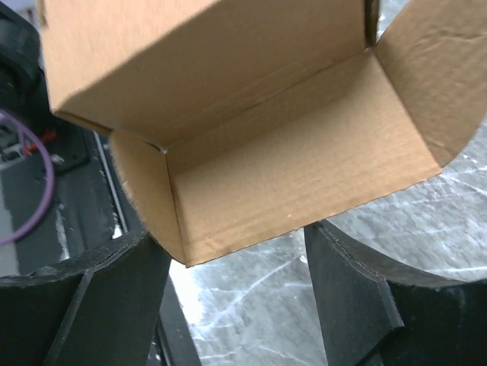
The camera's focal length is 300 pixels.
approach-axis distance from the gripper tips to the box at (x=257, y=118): 2.1 cm
